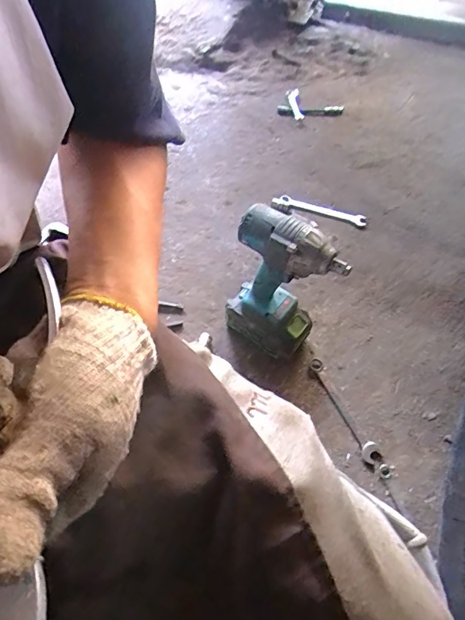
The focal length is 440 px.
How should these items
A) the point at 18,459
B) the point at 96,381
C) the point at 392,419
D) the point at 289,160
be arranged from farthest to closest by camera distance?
the point at 289,160 > the point at 392,419 > the point at 96,381 > the point at 18,459

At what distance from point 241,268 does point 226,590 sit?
2.097 ft

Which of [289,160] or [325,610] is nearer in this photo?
[325,610]

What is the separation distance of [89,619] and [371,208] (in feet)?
3.054

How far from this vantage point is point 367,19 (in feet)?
4.143

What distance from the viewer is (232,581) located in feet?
1.002

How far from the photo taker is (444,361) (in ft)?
2.436

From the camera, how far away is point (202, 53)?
4.517 feet

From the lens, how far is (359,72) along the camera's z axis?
139.4cm

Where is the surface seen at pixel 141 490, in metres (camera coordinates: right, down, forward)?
(-0.060, 0.119, 0.293)

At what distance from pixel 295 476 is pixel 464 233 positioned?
734 millimetres

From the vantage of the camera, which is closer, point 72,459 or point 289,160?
point 72,459

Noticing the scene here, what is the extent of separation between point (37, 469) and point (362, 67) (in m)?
1.562

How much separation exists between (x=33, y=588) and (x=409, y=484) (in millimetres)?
591

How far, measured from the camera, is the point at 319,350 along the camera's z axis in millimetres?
767

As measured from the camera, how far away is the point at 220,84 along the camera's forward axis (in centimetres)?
130.4

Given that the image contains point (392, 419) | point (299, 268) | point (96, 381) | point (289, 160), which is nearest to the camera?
point (96, 381)

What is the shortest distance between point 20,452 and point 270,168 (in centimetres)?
107.0

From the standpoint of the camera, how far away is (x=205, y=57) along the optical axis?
1.368m

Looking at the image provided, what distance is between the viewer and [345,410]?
70.4cm

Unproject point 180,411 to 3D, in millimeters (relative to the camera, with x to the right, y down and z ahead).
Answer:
(-37, 72, 312)

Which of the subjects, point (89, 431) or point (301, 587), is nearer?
point (89, 431)

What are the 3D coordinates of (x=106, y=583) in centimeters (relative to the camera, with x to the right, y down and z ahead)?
(-8.6, 18.8, 30.4)
